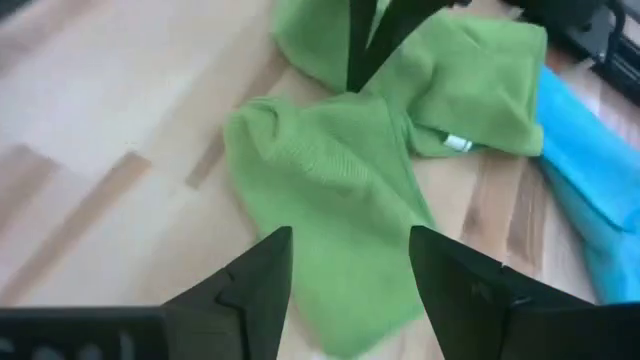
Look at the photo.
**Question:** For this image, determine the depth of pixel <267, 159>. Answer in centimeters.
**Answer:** 18.7 cm

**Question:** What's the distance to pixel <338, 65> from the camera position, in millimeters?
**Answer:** 247 mm

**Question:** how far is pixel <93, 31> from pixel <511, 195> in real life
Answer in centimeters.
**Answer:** 33.5 cm

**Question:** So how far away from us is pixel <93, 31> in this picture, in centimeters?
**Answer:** 20.0 cm

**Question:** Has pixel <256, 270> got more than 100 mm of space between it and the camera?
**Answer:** no

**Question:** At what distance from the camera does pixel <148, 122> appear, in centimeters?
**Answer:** 19.5 cm

